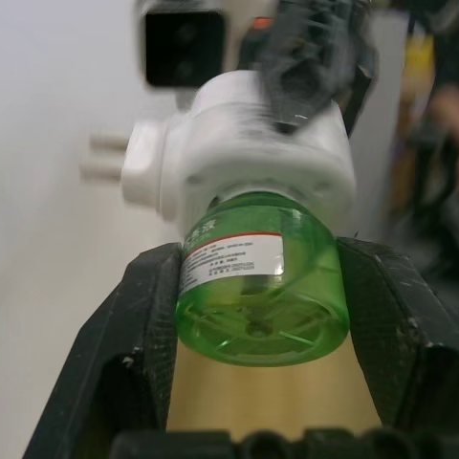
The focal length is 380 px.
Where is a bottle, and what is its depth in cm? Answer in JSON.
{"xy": [262, 301], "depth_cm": 8.0}
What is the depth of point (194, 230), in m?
0.09
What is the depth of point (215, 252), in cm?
8.3
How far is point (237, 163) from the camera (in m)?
0.10
